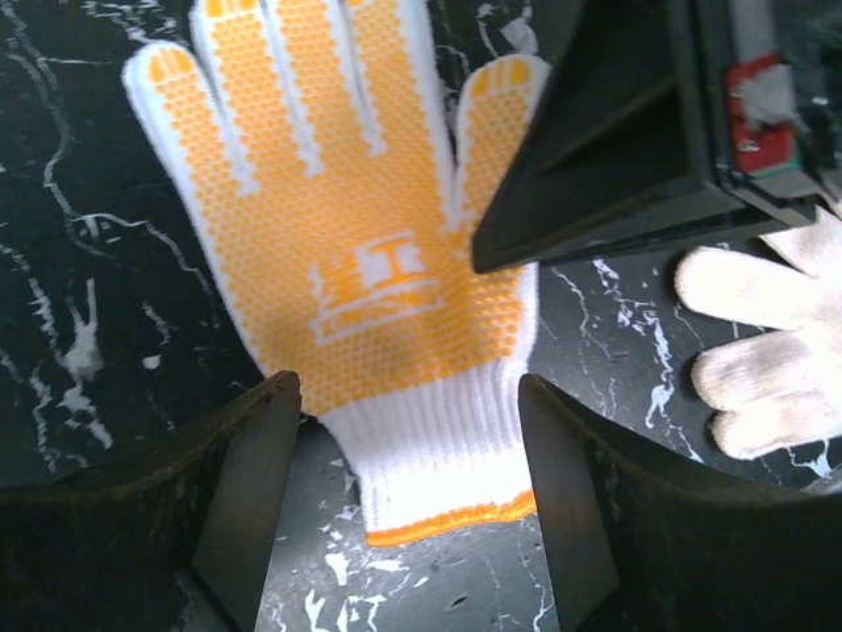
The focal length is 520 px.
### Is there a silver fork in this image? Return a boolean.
false

### Is the yellow glove seen at (x=265, y=159) on the left or right of the gripper as seen in the photo? It may not be in the frame, in which case answer "None".
left

